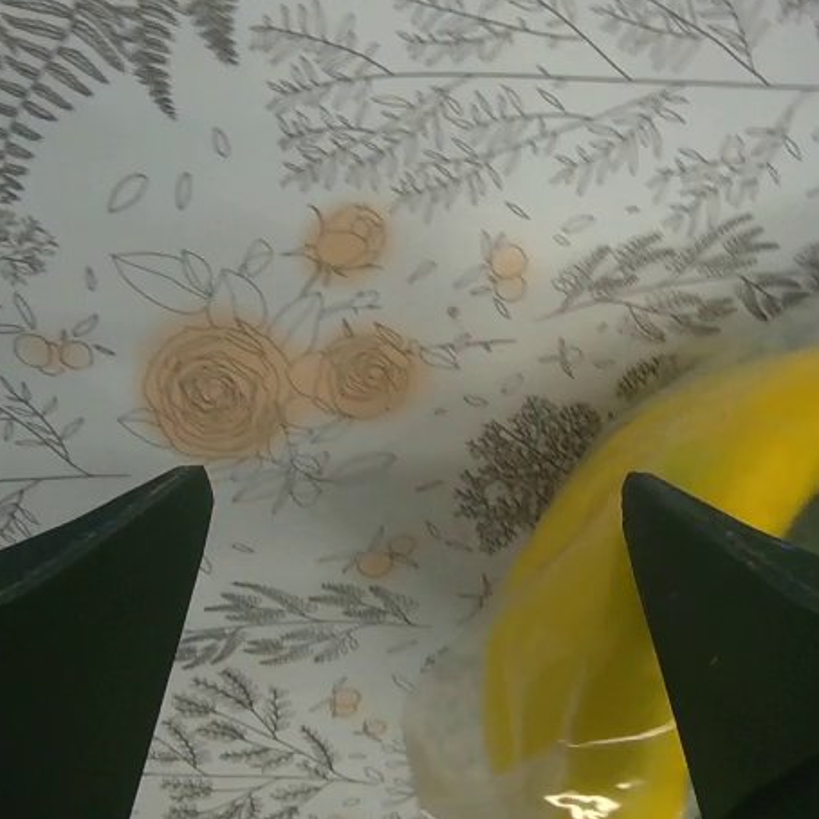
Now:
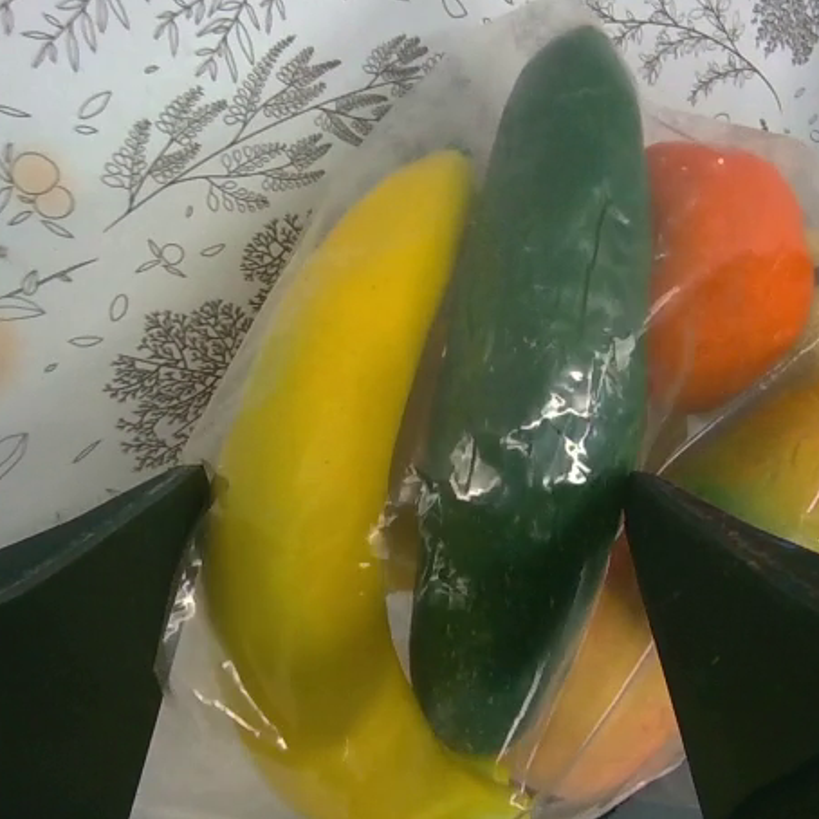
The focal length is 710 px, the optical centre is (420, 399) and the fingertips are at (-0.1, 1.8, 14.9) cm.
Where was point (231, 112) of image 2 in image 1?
[674, 260]
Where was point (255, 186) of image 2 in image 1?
[661, 324]
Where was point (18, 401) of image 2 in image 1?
[404, 429]
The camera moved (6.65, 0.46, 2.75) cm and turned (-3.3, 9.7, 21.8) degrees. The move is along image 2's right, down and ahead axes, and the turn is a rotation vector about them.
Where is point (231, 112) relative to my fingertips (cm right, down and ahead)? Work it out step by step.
Match in image 1: (674, 260)
Lens distortion: small
Corrected for the turn = (674, 260) rotated by (3.3, -9.7, -21.8) degrees = (476, 163)
Shift in x = 476 - 231 = 245 px
Pixels from centre = 476 - 420 = 56 px
Depth = (focal length × move right - pixels from centre × move ahead) / shift = (710 × 6.65 - 56 × 2.75) / 245 = (4721.5 - 154) / 245 = 4567.5 / 245 = 18.6 cm
Right of the camera = (x - centre x) × depth / focal length = (231 - 420) × 18.6 / 710 = -5.0 cm
Down from the camera = (y - centre y) × depth / focal length = (112 - 399) × 18.6 / 710 = -7.5 cm
Offset = (right, down, depth) - fingertips = (-5.0, -7.5, 18.6) - (-0.1, 1.8, 14.9) = (-4.9, -9.3, 3.7) cm
If I closed now, would that point be between the fingertips? no
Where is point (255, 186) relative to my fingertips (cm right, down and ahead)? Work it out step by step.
Match in image 1: (661, 324)
Lens distortion: small
Corrected for the turn = (661, 324) rotated by (3.3, -9.7, -21.8) degrees = (487, 227)
Shift in x = 487 - 255 = 232 px
Pixels from centre = 487 - 420 = 67 px
Depth = (focal length × move right - pixels from centre × move ahead) / shift = (710 × 6.65 - 67 × 2.75) / 232 = (4721.5 - 184.25) / 232 = 4537.25 / 232 = 19.6 cm
Right of the camera = (x - centre x) × depth / focal length = (255 - 420) × 19.6 / 710 = -4.6 cm
Down from the camera = (y - centre y) × depth / focal length = (186 - 399) × 19.6 / 710 = -5.9 cm
Offset = (right, down, depth) - fingertips = (-4.6, -5.9, 19.6) - (-0.1, 1.8, 14.9) = (-4.5, -7.7, 4.7) cm
If I closed now, would that point be between the fingertips? no
